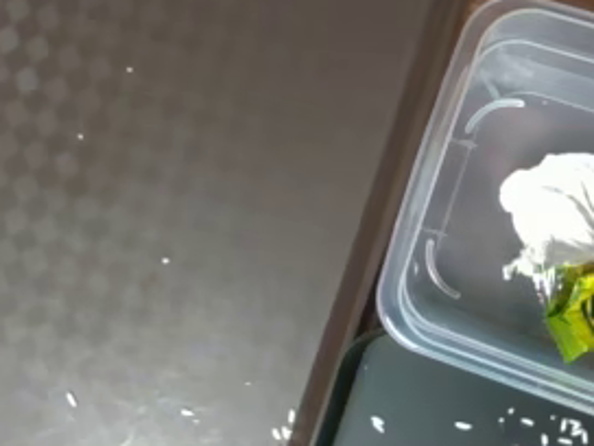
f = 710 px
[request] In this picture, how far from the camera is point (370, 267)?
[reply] Roughly 0.350 m
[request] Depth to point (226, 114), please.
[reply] Roughly 0.362 m
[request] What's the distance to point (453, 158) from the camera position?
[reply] Roughly 0.346 m
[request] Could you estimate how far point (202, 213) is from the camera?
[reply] Roughly 0.363 m
